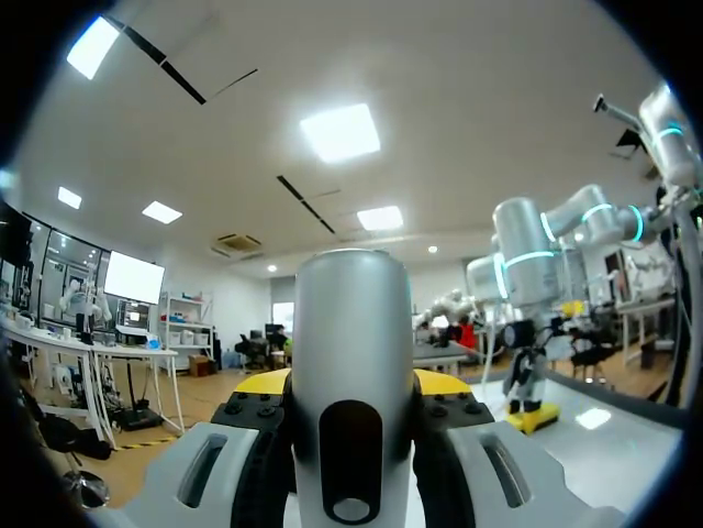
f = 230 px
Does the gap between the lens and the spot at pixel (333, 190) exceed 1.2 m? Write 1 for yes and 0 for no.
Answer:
1
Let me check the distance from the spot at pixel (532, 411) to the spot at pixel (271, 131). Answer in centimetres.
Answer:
Looks like 238.6 cm.
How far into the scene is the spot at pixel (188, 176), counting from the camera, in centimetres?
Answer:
206.5 cm, roughly.
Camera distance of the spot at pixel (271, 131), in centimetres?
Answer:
About 175.4 cm from the camera.
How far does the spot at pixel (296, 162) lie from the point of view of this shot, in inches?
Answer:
Its depth is about 87.5 in.
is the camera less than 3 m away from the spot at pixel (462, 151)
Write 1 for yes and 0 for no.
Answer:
1
